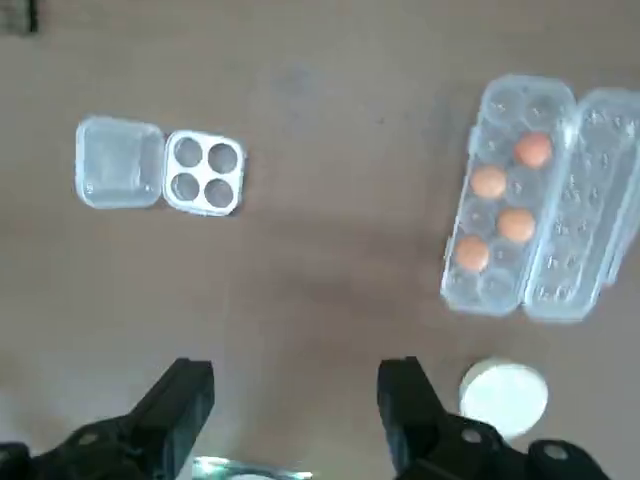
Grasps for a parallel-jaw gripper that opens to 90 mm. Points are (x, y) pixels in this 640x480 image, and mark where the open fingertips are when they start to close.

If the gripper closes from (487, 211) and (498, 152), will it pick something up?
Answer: Yes

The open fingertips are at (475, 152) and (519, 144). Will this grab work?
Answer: No

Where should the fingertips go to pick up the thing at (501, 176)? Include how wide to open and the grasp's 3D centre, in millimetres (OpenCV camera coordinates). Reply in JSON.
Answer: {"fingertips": [[478, 205], [490, 158]], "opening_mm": 61, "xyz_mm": [209, -80, 500]}

